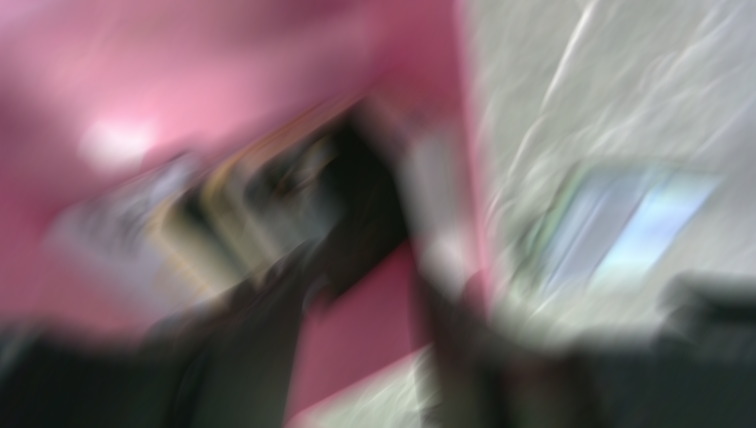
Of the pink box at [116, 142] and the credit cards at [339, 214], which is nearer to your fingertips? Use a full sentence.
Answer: Between the pink box at [116, 142] and the credit cards at [339, 214], the end effector is closest to the credit cards.
